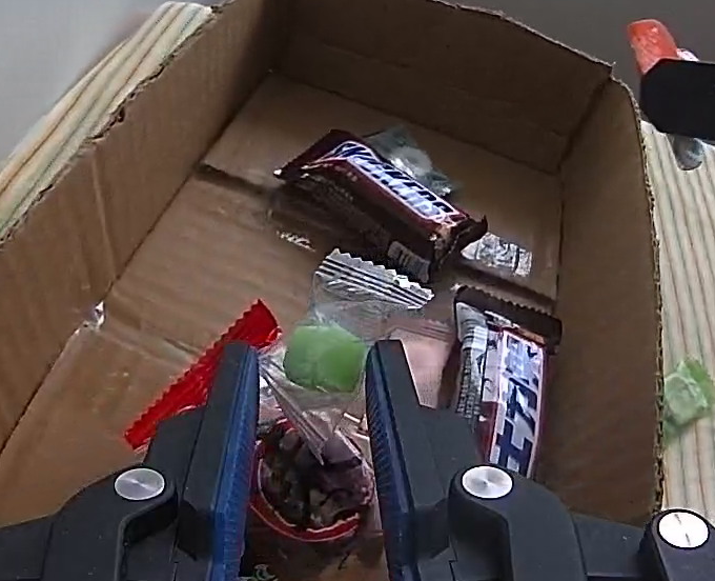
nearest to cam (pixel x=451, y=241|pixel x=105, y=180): Pixel x=105, y=180.
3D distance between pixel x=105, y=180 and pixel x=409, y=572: 146 millimetres.
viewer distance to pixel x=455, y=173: 278 millimetres.
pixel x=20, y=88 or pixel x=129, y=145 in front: Pixel x=129, y=145.
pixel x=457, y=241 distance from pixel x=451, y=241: 4 millimetres.
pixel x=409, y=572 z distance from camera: 75 millimetres.
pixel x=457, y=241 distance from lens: 227 millimetres.
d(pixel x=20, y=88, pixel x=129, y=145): 78 millimetres.
